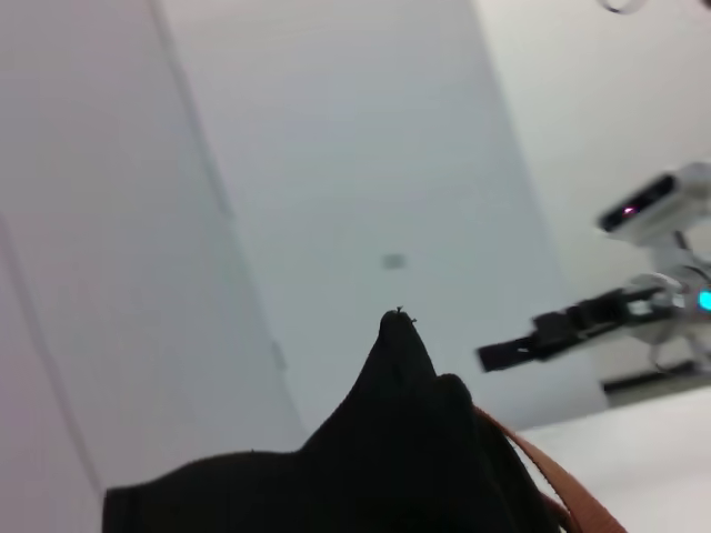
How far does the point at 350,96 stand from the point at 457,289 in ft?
1.017

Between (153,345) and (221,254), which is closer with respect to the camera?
(153,345)

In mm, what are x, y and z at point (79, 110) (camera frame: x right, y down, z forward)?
(-316, -187, 802)

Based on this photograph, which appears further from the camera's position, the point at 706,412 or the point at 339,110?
the point at 339,110

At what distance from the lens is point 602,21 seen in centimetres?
173.2

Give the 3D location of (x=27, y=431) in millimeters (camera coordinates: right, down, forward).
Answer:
(-278, 141, 593)

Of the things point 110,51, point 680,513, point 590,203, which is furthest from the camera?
point 590,203

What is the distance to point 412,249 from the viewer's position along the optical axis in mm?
956

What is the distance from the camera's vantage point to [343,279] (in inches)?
38.29

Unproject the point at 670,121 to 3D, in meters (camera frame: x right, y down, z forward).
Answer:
(0.816, -0.376, 1.734)

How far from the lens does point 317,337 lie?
3.229ft

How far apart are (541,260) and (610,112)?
3.278ft

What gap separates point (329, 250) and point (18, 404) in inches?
18.97

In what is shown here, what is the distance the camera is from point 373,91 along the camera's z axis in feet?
3.094

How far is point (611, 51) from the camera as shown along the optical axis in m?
1.738

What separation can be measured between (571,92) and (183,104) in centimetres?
115.9

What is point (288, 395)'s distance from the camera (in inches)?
39.19

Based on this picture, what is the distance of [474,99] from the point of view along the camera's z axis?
0.928 meters

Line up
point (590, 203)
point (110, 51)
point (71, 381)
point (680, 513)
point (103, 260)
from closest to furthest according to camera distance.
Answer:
point (680, 513)
point (71, 381)
point (103, 260)
point (110, 51)
point (590, 203)

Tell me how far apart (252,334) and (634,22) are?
4.394 feet

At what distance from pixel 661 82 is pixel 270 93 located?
120.0 cm

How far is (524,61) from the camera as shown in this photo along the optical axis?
178.5 cm

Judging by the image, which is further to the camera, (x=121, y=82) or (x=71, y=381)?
(x=121, y=82)
